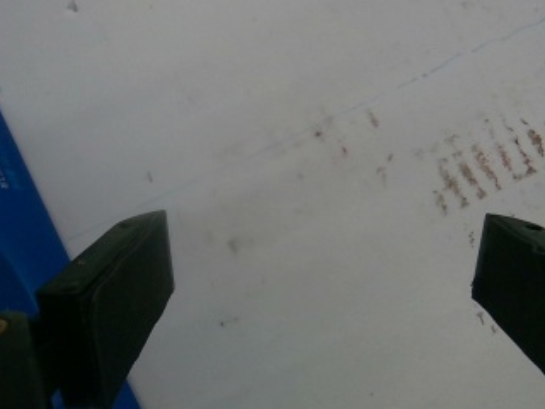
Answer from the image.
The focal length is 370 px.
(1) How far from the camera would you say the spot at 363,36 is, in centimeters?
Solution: about 20.5 cm
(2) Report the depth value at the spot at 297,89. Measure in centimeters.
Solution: about 20.4 cm
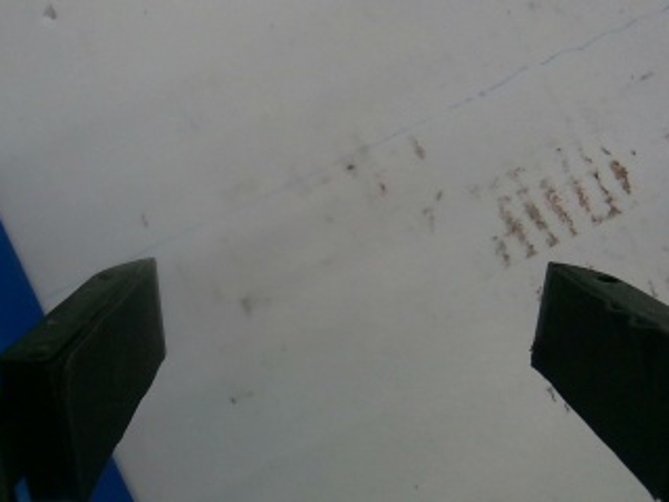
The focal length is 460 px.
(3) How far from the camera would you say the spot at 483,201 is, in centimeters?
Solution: about 21.1 cm
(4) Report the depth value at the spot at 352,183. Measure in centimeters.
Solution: about 20.5 cm
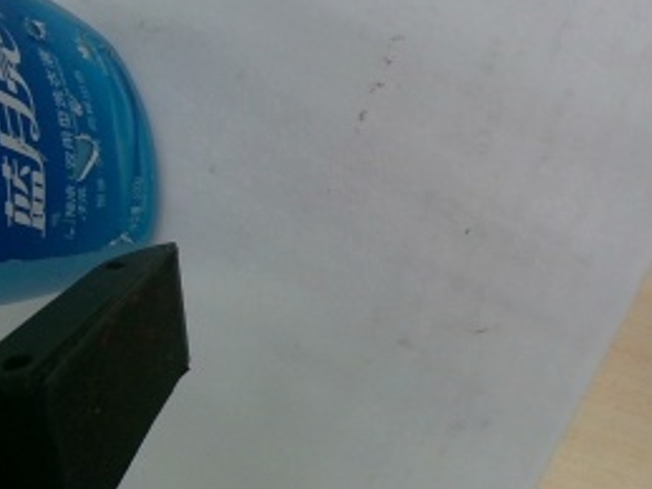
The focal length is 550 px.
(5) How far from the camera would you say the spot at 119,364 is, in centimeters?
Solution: about 7.5 cm
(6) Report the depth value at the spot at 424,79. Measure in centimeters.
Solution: about 19.2 cm
